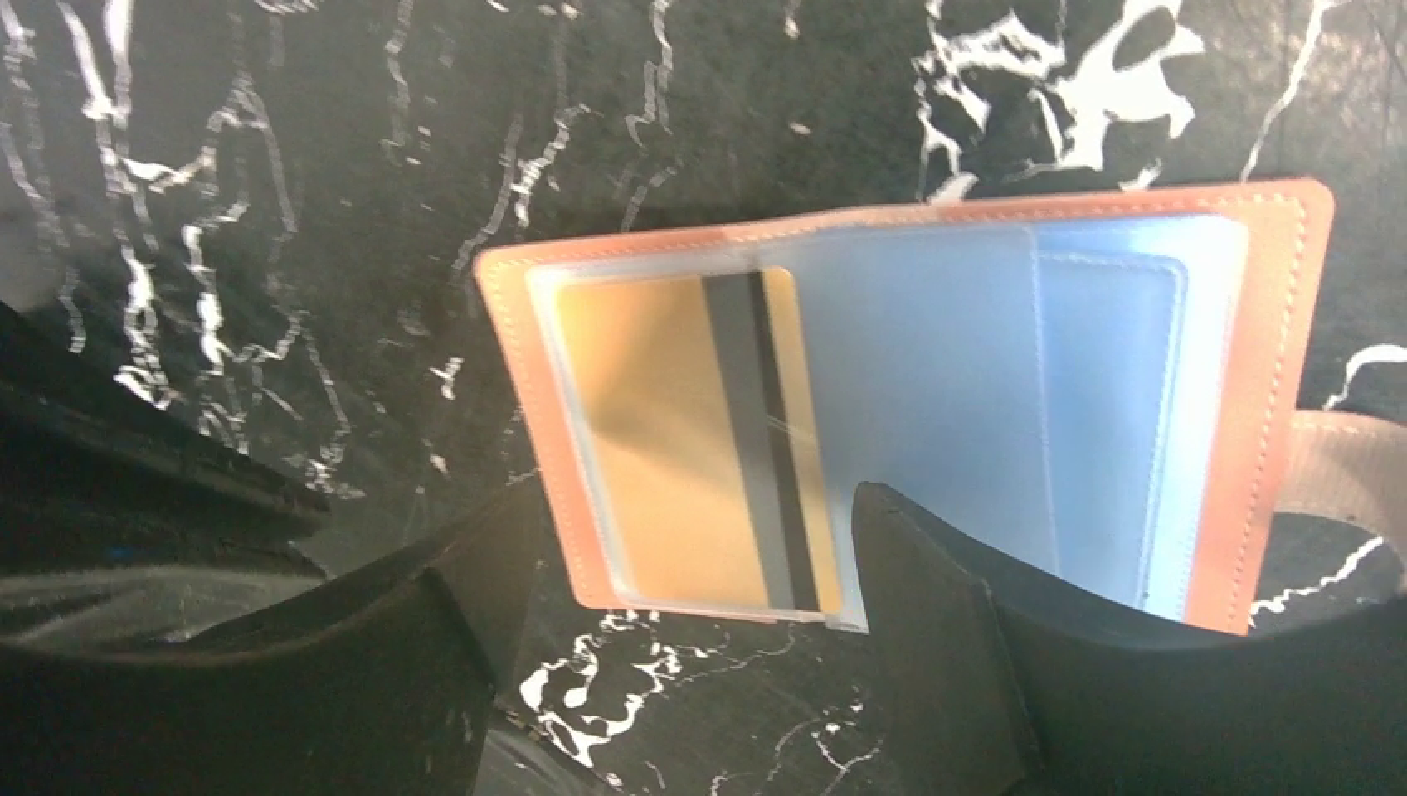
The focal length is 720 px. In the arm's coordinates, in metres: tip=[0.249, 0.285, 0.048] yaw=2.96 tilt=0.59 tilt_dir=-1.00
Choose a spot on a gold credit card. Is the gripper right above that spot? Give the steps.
Gold credit card: pixel (686, 349)
Where the gripper would land: (732, 451)
Gap right in the image ≈ -0.011 m
Gap up in the image ≈ 0.023 m
Image right, in the arm's axes = (cos(yaw), sin(yaw)) = (cos(2.96), sin(2.96)) = (-0.984, 0.181)
Image up, in the arm's axes = (-sin(yaw), cos(yaw)) = (-0.181, -0.984)
Move = gap right × image right + gap up × image up = -0.011 × (-0.984, 0.181) + 0.023 × (-0.181, -0.984) = (0.007, -0.025) m
New position = tip + move = (0.249, 0.285) + (0.007, -0.025) = (0.256, 0.260) m
Distance to move = √(0.007² + (-0.025)²) = 0.026 m
Lined up (within 0.02 m)? 0.026 ≥ 0.02, so no
